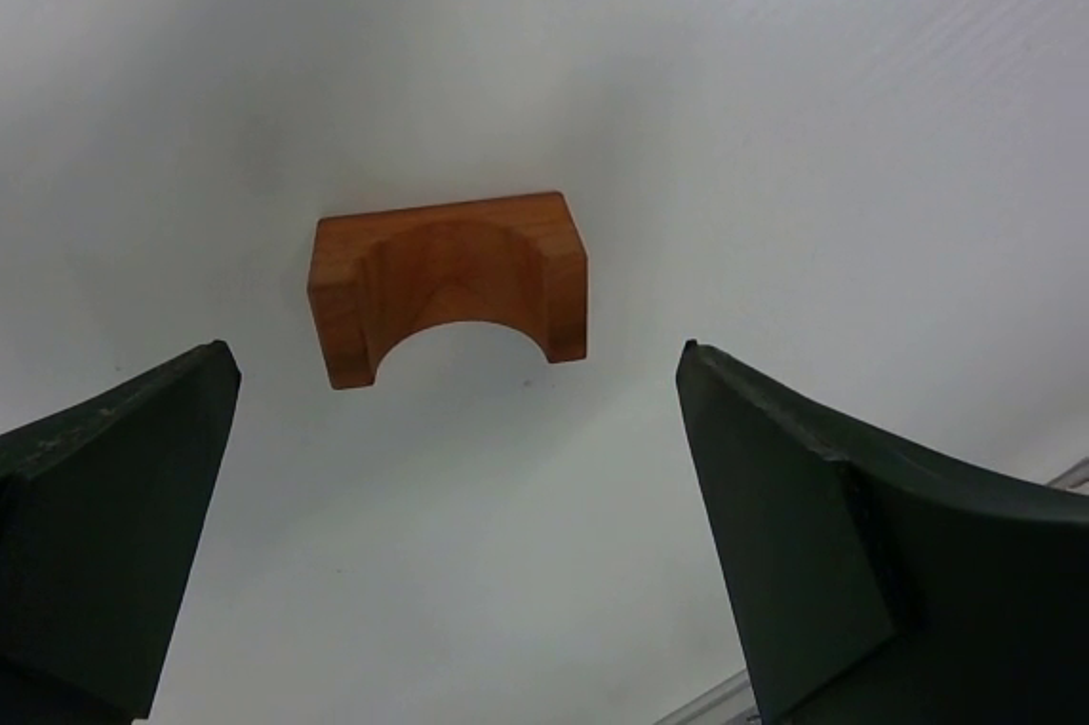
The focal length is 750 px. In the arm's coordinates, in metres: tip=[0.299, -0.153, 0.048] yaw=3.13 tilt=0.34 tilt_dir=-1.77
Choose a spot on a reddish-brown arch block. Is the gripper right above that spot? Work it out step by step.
Reddish-brown arch block: pixel (499, 259)
Spot straight below the gripper: (448, 271)
Gap right in the picture ≈ 0.012 m
Gap up in the picture ≈ 0.004 m
Picture right, in the arm's axes = (cos(yaw), sin(yaw)) = (cos(3.13), sin(3.13)) = (-1.000, 0.012)
Picture up, in the arm's axes = (-sin(yaw), cos(yaw)) = (-0.012, -1.000)
Move = gap right * picture right + gap up * picture up = 0.012 * (-1.000, 0.012) + 0.004 * (-0.012, -1.000) = (-0.012, -0.004) m
Goal = tip + move = (0.299, -0.153) + (-0.012, -0.004) = (0.287, -0.157) m
Length of the move = sqrt((-0.012)^2 + (-0.004)^2) = 0.013 m
Lined up (within 0.02 m)? 0.013 < 0.02, so yes
